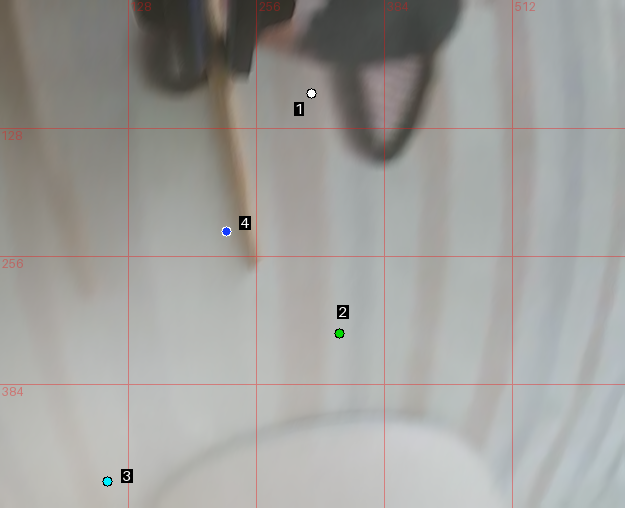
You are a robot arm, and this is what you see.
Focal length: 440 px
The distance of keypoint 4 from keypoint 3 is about 13 cm.
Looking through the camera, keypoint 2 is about 15 cm away.
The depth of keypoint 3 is 17 cm.
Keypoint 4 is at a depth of 14 cm.
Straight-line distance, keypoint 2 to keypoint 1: 8 cm.
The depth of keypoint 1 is 13 cm.
